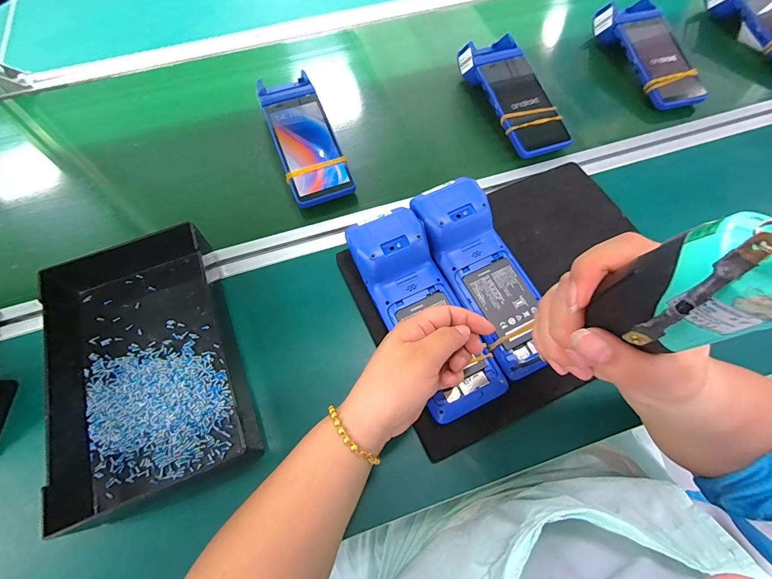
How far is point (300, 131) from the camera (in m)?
0.481
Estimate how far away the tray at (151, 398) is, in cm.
37.3
